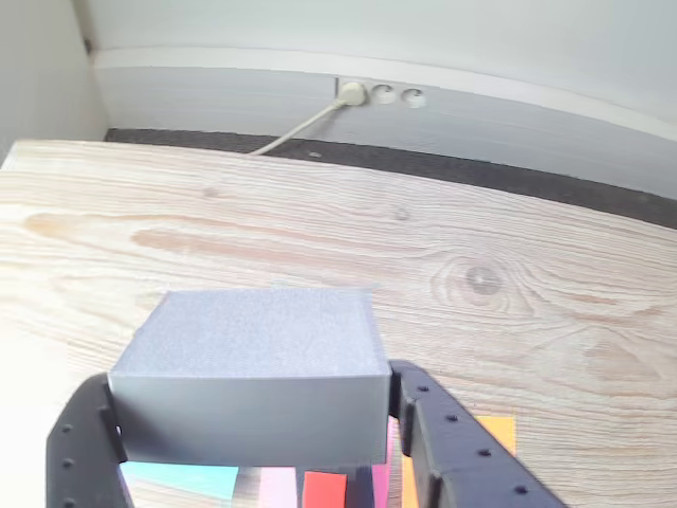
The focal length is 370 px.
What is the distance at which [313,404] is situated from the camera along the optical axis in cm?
11.1

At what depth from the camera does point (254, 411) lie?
0.111 m

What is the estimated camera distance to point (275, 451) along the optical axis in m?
0.116

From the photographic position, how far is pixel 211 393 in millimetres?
109

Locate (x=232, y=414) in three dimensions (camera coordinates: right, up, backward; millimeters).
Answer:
(-32, -47, -111)

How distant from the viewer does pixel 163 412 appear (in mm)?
111

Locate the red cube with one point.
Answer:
[325,491]

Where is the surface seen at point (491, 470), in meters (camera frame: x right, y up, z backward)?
(0.034, -0.047, -0.081)

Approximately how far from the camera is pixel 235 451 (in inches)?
4.55

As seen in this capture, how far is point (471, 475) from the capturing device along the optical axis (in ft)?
0.262

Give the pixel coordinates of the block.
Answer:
(251, 373)

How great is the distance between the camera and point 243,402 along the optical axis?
0.362 feet
